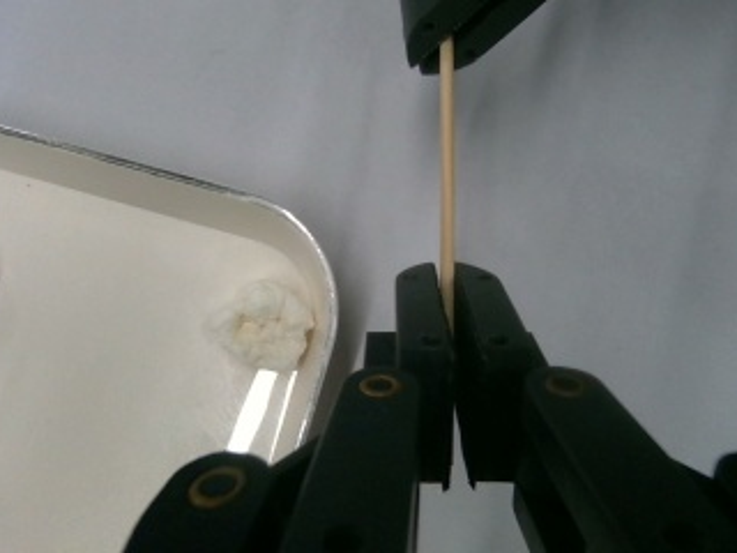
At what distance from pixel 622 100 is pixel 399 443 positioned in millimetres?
129

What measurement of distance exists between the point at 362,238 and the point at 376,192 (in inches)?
0.55

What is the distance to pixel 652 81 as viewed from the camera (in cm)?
14.1

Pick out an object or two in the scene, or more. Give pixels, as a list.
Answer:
- skewer [447,162]

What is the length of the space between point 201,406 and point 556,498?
100 mm

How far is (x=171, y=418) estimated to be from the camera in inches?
5.34

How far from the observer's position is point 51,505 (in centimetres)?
13.5

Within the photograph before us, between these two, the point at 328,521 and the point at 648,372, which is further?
the point at 648,372

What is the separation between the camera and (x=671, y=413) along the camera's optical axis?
0.128 meters

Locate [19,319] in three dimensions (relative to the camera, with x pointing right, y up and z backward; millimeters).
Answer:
(-97, -12, -142)

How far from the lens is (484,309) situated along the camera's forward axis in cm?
8.5

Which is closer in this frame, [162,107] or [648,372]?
[648,372]

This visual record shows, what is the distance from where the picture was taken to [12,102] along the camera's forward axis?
15.6 centimetres

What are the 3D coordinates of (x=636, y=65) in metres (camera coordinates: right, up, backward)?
(0.079, 0.062, -0.142)

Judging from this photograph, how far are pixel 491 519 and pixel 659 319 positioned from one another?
70 mm

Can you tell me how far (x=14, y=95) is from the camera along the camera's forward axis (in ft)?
0.512

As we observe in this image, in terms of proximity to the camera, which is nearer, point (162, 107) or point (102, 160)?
point (102, 160)

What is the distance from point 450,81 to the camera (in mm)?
111
